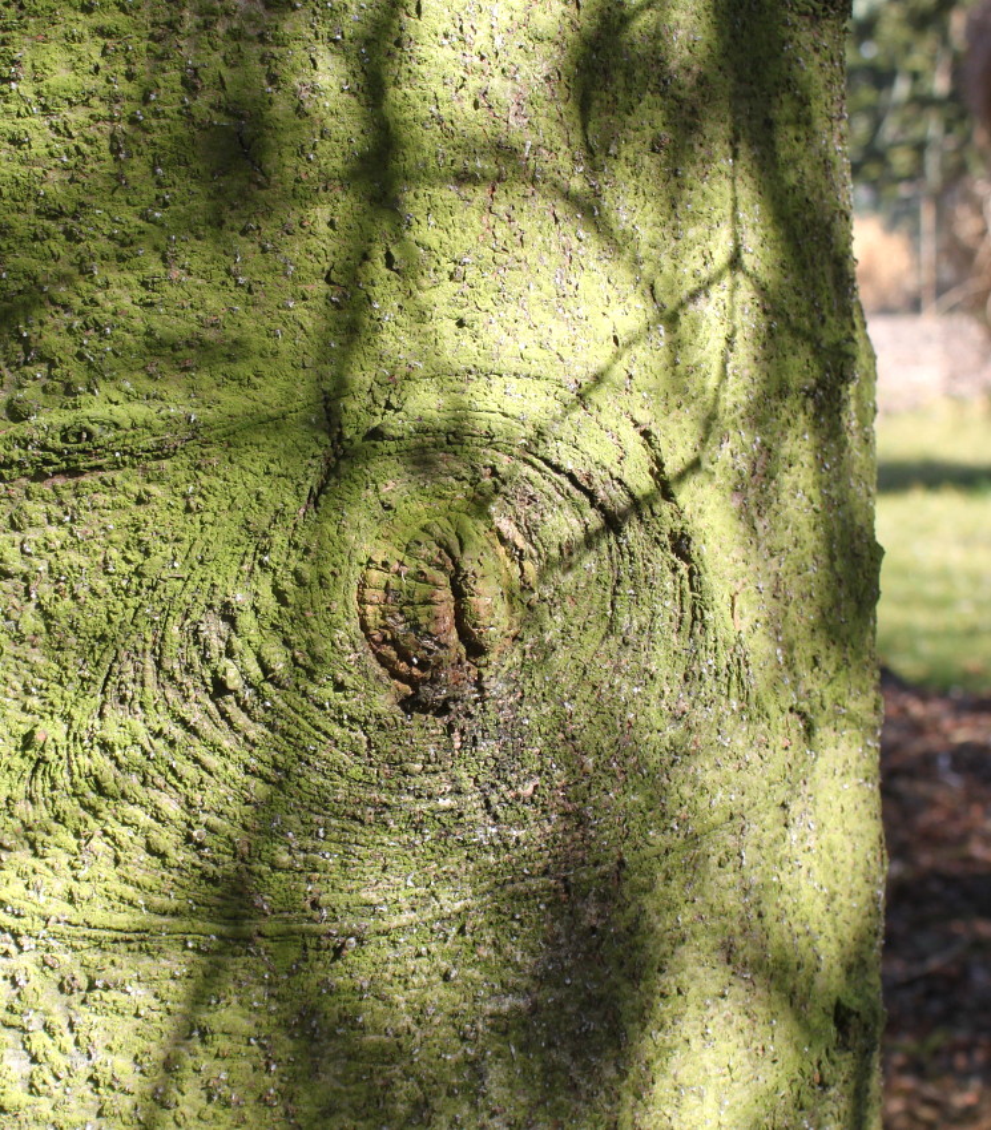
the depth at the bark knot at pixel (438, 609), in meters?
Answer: Looks like 0.647m.
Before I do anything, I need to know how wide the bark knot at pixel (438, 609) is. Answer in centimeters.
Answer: It's about 6.4cm across.
